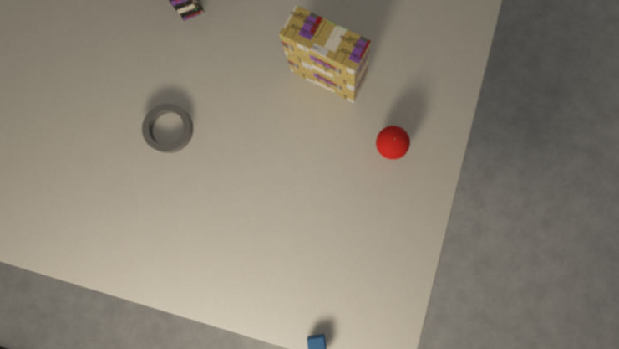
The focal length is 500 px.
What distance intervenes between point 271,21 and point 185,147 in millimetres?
344

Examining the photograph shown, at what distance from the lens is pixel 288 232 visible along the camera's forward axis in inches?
42.09

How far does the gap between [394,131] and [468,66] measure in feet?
0.794

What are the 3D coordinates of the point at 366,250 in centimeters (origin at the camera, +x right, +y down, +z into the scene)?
(11.9, 15.9, 105.2)

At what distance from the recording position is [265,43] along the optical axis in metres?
1.127

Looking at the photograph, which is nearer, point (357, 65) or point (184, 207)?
point (357, 65)

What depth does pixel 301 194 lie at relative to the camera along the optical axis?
1077 millimetres

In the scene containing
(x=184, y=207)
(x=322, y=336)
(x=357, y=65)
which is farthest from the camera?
(x=184, y=207)

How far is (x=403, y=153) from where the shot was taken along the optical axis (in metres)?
1.025

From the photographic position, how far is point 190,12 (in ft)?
3.699

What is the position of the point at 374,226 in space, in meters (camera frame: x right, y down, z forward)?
(0.138, 0.109, 1.057)

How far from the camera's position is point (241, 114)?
3.643 feet

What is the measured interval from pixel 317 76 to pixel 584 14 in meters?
1.460

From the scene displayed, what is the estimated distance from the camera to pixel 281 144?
1095 millimetres

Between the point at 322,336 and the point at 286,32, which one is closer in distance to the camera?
the point at 286,32

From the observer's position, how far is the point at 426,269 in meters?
1.037

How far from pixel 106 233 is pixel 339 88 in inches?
23.12

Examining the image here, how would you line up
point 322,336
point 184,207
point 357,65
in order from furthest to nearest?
point 184,207 > point 322,336 > point 357,65

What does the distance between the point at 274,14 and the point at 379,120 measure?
1.125 ft

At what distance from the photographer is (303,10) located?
35.67 inches

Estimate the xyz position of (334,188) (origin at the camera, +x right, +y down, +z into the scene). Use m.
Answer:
(0.054, 0.030, 1.073)

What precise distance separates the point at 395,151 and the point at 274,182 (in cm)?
26.8
